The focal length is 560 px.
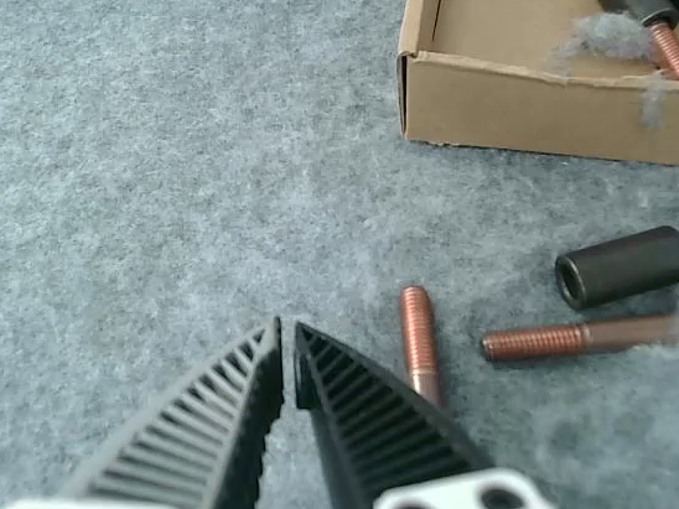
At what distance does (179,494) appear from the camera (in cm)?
7.9

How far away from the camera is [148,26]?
0.258 m

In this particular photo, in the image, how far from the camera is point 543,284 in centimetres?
17.1

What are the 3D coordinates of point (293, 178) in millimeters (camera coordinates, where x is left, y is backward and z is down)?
(17, -205, -28)

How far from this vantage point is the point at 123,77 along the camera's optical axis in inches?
9.65

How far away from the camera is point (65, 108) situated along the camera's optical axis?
24.3 cm

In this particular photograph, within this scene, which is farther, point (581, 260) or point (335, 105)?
point (335, 105)

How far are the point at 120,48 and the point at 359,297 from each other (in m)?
0.168

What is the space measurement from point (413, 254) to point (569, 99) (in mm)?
66

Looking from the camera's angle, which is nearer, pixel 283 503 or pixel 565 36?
pixel 283 503

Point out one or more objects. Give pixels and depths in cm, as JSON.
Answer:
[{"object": "loose sleeve", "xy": [625, 265], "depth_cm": 15.6}]

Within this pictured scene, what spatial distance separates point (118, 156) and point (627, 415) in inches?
7.86

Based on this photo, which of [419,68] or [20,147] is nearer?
[419,68]

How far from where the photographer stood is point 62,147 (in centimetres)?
23.2

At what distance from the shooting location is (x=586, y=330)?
15.6cm

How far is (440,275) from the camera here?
0.584ft

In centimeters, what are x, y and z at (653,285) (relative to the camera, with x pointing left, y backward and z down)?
(-8.8, -15.7, 0.9)

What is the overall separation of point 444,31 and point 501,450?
0.511ft
